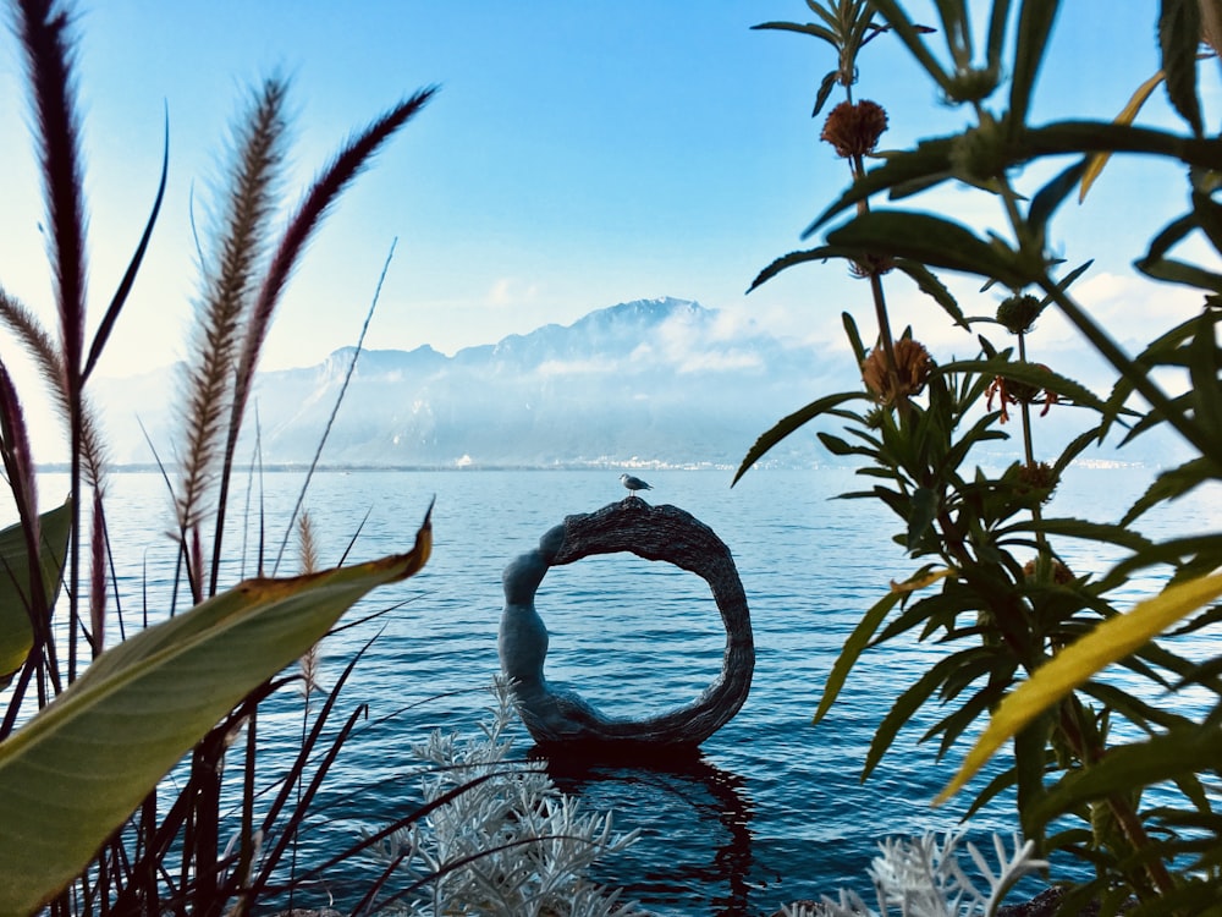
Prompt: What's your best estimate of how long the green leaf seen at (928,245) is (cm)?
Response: Around 9.7 cm.

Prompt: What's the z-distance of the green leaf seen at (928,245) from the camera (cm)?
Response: Around 55.7 cm.

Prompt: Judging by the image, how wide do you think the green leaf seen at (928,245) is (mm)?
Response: Around 23 mm.

